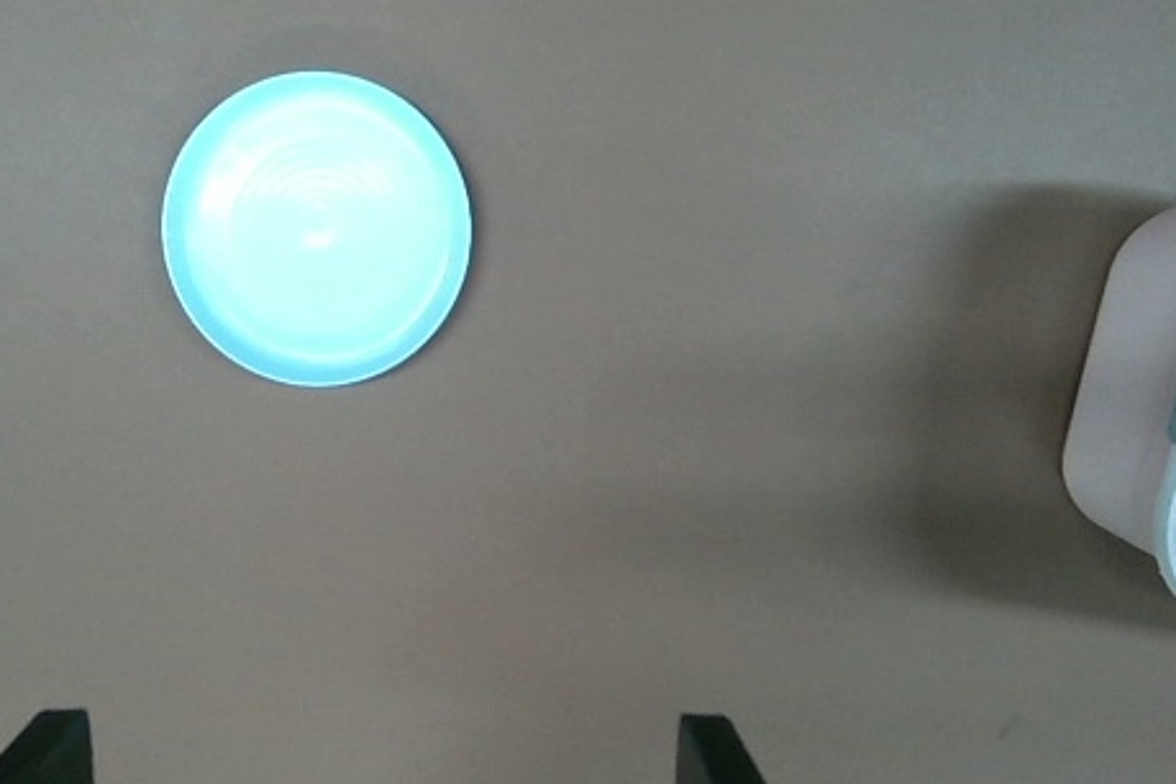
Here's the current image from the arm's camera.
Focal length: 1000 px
width of the light blue plate at pixel (316, 224) in cm? 18.4 cm.
Checking: how far is the light blue plate at pixel (316, 224) from my camera right now in cm? 59.6 cm.
